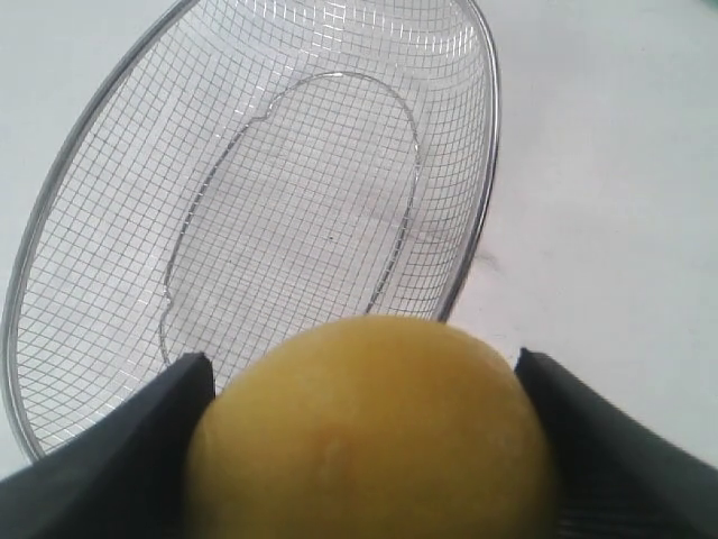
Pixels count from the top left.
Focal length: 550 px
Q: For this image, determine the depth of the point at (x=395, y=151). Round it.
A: 32 cm from the camera.
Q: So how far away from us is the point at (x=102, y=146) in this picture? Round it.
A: Its depth is about 30 cm.
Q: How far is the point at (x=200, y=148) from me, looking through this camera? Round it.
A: Roughly 33 cm from the viewpoint.
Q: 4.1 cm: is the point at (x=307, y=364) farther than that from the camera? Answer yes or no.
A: yes
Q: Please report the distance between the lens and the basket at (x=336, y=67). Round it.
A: Roughly 34 cm from the viewpoint.
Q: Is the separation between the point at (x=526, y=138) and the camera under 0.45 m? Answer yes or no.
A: yes
